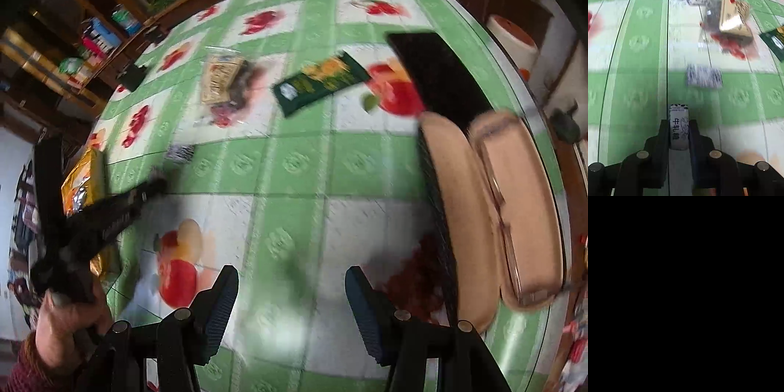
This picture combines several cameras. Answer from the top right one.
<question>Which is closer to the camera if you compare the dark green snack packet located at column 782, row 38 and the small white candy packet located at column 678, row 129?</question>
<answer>the small white candy packet</answer>
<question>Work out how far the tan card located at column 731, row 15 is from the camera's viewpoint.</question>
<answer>~15.2 centimeters</answer>
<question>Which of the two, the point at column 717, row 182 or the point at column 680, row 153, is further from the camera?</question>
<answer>the point at column 680, row 153</answer>
